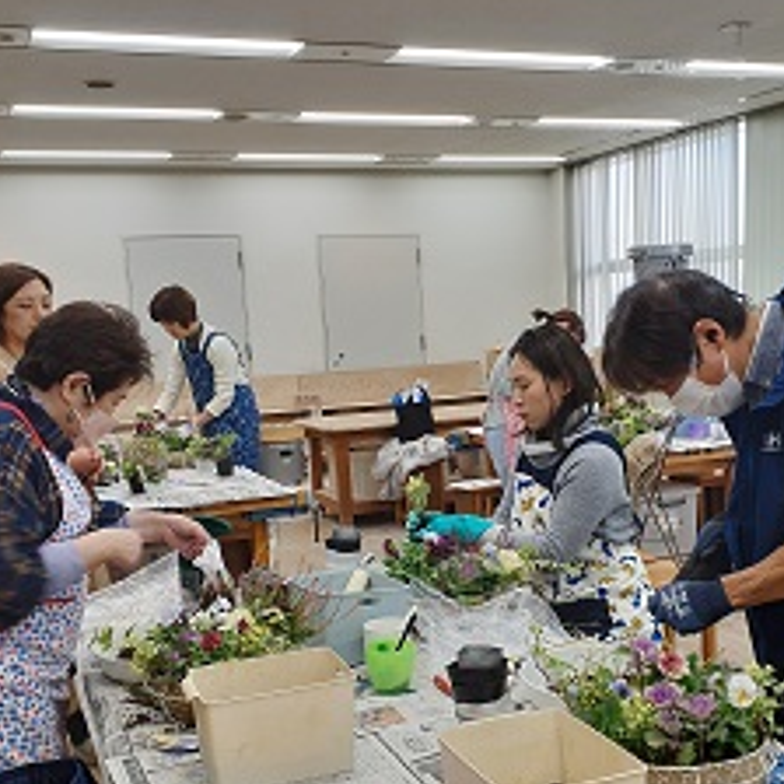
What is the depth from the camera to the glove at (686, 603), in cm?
165.6
